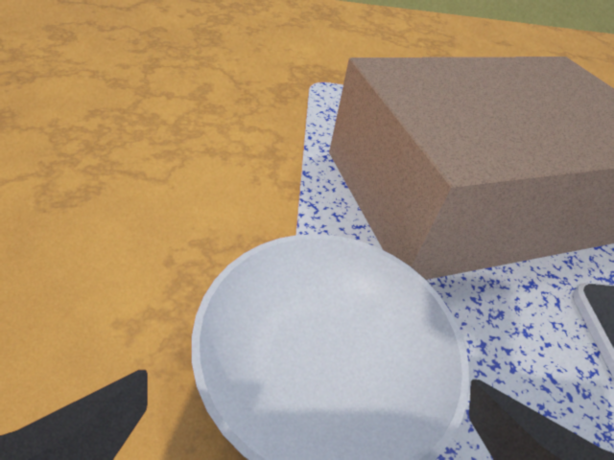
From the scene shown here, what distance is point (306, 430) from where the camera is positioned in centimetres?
16.9

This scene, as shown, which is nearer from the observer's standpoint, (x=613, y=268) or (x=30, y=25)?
(x=613, y=268)

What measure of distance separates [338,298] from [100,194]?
155 mm

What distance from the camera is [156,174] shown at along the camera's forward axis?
0.271m

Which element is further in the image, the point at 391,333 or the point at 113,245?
the point at 113,245

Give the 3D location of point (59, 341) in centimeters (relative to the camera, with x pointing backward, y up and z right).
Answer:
(-18.7, -4.9, -11.0)

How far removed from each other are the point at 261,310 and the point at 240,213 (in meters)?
0.077

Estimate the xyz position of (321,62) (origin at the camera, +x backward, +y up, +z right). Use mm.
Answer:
(-416, 165, 15)

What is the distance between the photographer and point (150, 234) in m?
0.236

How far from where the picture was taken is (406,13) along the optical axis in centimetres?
55.0

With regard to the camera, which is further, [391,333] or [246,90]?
[246,90]

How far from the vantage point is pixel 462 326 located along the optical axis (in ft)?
0.721

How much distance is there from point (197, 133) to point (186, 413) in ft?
0.656

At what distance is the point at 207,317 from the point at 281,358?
0.039 metres

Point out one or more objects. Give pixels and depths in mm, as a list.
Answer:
- box (477,158): 199 mm
- bowl (329,355): 194 mm

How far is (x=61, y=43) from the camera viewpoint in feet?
1.215

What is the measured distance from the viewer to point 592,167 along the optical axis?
20.8cm

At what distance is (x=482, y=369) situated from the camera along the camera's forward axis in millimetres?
204
